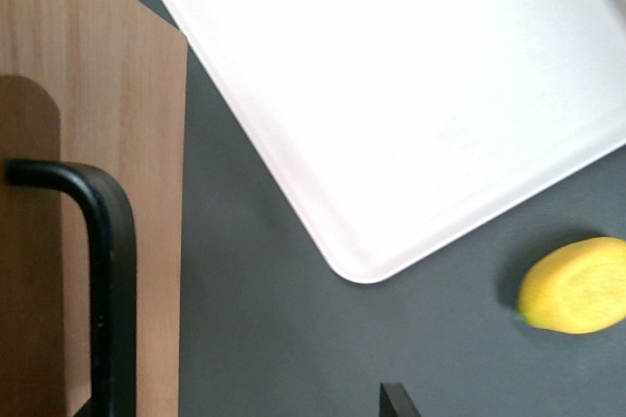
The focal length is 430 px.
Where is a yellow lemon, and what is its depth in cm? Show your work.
Position in the image: (575, 292)
Opposite edges: (572, 244), (572, 333)
Size in the image = 333 - 244 = 89 px
True size ≈ 6.2 cm
Depth = focal length · true size / size in the image = 430 · 6.2 / 89 = 30.0 cm
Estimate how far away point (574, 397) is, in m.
0.33
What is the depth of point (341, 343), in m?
0.38
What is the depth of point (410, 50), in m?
0.33
